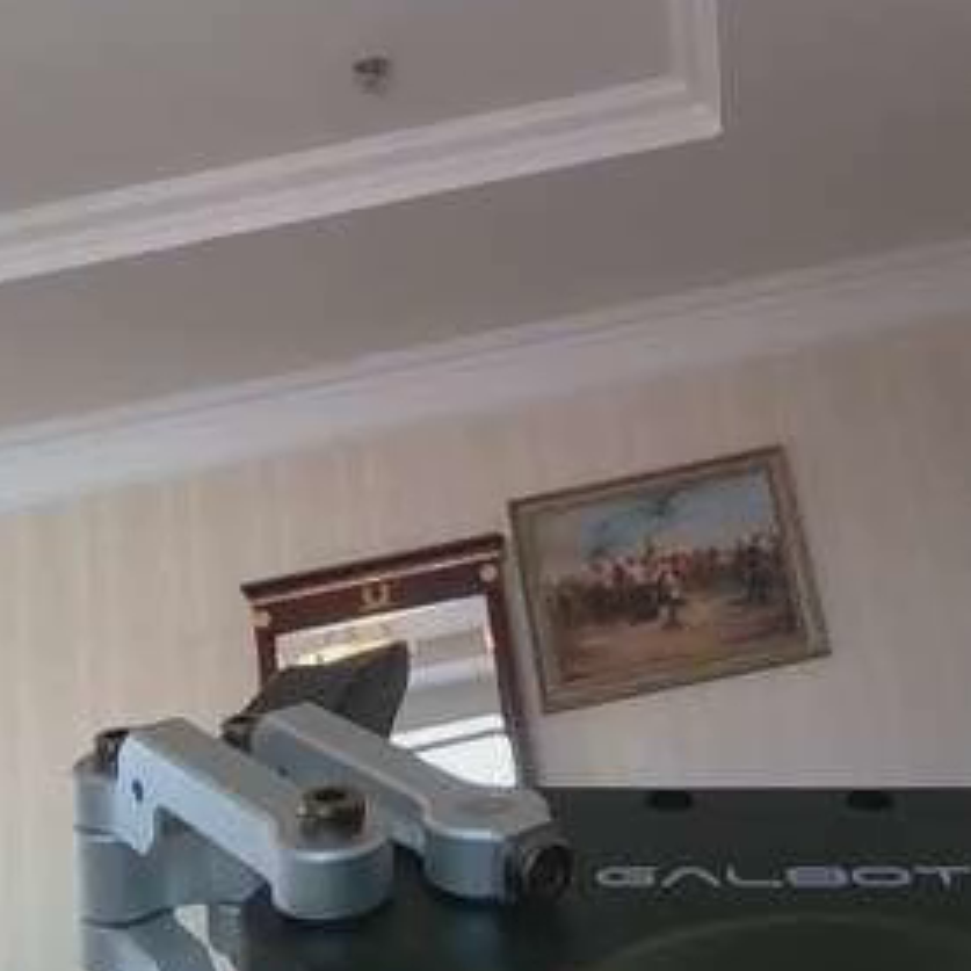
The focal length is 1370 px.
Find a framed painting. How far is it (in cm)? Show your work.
Location: (666, 575)
Endpoints: (526, 608), (805, 550)
Size in pixels = √((805 − 526)² + (608 − 550)²) = 285 px
Physical size ≈ 78.9 cm
Distance = focal length × physical size / size in pixels = 1370 × 78.9 / 285 = 379.3 cm
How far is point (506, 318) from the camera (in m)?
3.917
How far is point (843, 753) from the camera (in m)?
3.608
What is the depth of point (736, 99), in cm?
304.0
